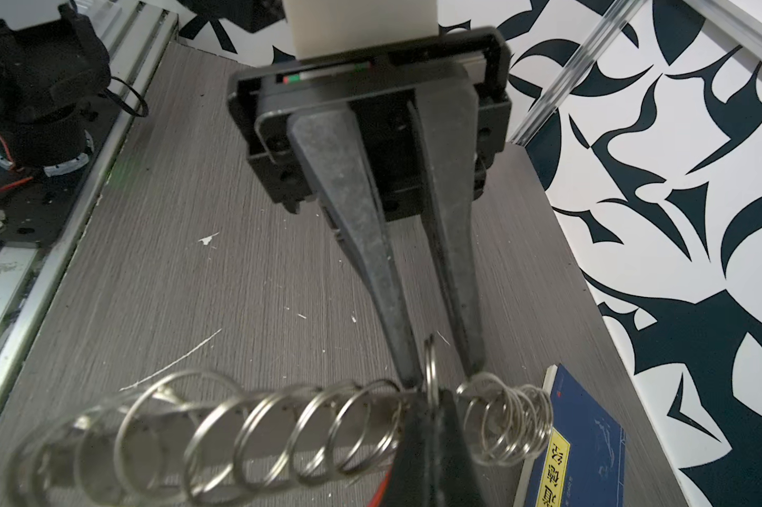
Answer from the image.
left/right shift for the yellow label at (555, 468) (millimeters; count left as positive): -141
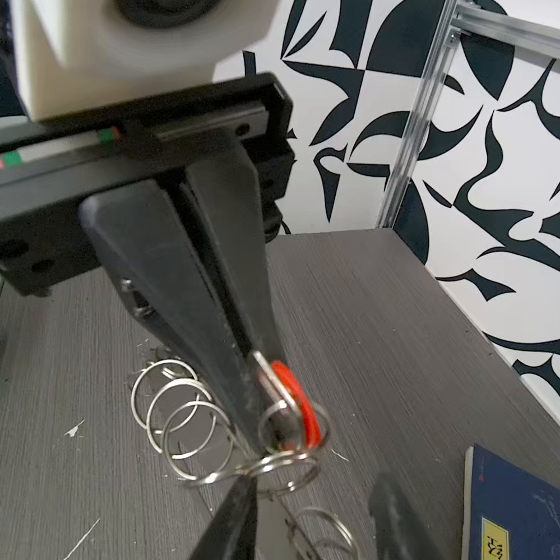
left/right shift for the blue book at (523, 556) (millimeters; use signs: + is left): -213
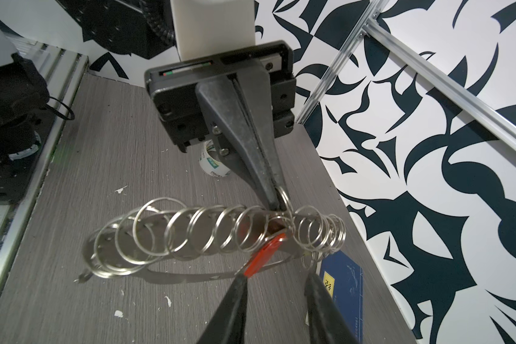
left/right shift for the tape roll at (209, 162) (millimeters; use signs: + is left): 153
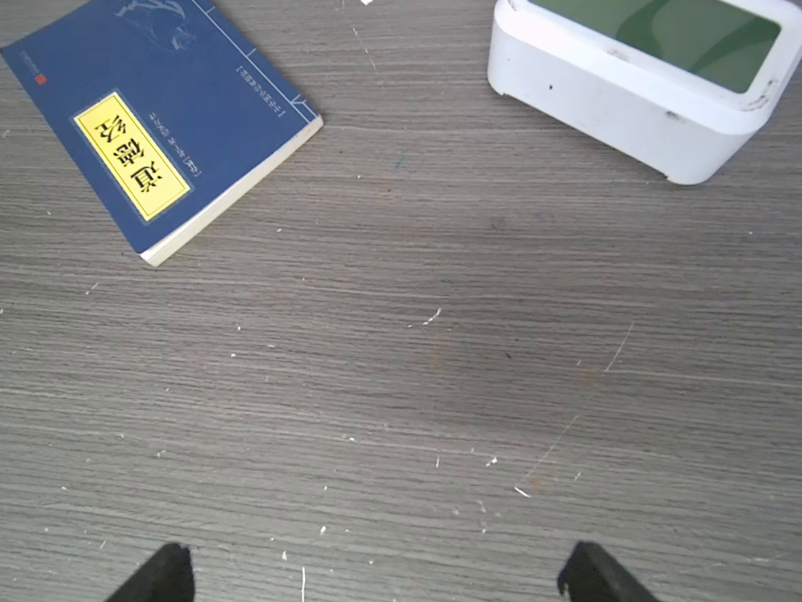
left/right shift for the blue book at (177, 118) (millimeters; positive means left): 123
